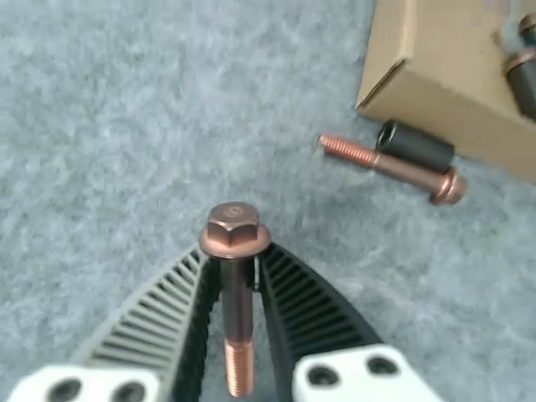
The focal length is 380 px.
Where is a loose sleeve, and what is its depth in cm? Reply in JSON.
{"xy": [414, 145], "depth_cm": 18.2}
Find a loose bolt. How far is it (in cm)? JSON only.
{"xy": [389, 163], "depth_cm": 18.6}
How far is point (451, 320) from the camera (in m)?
0.17
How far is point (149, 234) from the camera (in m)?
0.16
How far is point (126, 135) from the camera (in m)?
0.17
